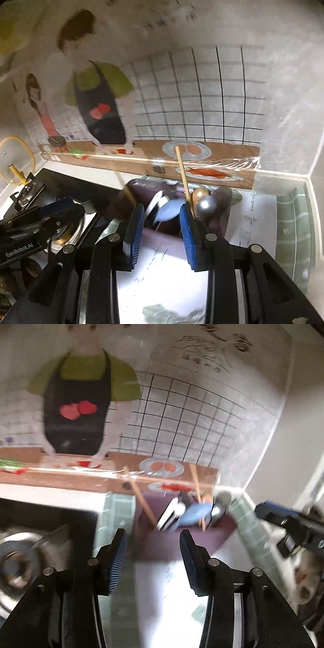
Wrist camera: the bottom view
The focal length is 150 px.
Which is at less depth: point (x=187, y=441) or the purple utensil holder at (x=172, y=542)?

purple utensil holder at (x=172, y=542)

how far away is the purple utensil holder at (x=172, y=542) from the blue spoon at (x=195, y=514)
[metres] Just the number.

0.063

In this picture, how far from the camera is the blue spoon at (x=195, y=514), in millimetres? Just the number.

256

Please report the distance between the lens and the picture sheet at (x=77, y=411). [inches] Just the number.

10.6

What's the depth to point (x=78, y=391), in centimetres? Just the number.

24.1

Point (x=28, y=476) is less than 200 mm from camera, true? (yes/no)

No

